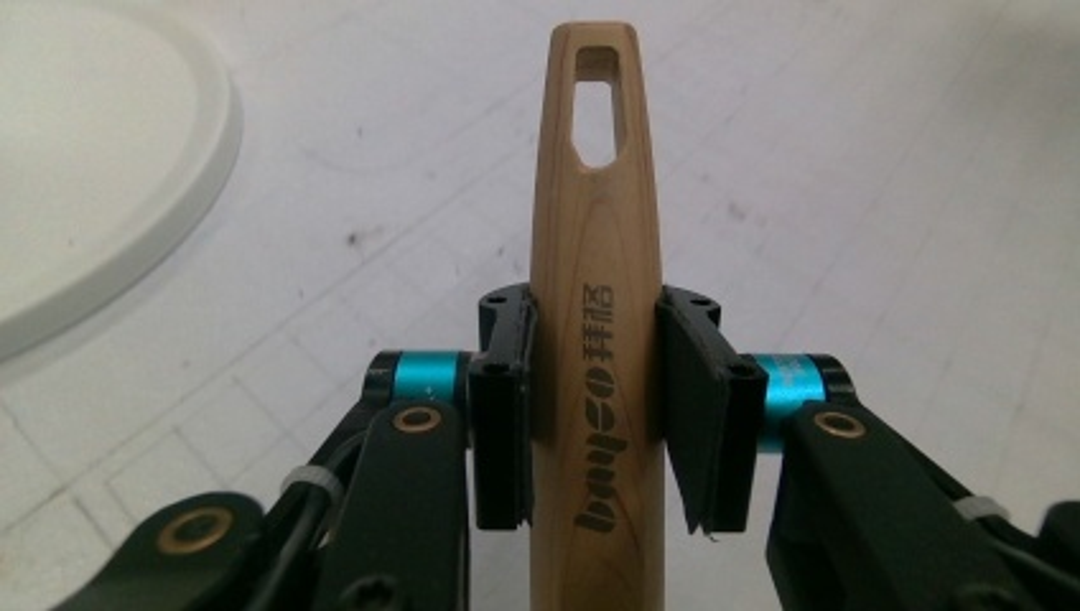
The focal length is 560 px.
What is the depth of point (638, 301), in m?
0.09
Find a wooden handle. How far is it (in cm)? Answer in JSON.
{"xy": [594, 283], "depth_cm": 9.2}
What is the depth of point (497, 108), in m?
0.24
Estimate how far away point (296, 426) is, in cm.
15.9
